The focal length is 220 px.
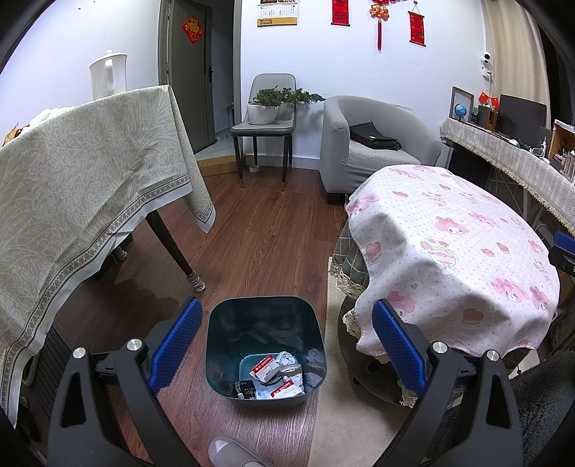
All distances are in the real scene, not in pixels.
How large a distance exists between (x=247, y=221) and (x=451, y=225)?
1040 mm

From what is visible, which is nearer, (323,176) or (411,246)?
(411,246)

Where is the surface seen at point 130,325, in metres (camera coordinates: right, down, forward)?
(-0.603, 0.338, 0.650)

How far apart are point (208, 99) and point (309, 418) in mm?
3108

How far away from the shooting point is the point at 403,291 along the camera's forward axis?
247 millimetres

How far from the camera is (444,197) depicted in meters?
0.357

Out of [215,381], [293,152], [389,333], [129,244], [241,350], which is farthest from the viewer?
[293,152]

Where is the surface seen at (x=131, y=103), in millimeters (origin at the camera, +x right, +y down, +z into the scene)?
(-305, -267, 293)

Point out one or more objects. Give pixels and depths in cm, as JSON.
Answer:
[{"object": "dark trash bin", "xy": [264, 315], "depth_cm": 50.8}, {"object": "wooden floor", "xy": [258, 229], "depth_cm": 114.7}, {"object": "grey armchair", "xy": [359, 143], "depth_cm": 128.4}]

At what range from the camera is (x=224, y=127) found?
2.886m

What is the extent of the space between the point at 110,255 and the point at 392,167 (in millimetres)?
1257

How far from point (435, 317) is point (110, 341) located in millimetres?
980

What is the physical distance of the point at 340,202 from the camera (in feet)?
4.545

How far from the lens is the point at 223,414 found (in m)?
0.457

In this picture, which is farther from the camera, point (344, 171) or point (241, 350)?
point (344, 171)

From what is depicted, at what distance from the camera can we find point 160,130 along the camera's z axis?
395 millimetres

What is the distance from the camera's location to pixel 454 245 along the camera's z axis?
23.7 cm

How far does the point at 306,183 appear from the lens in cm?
161.5
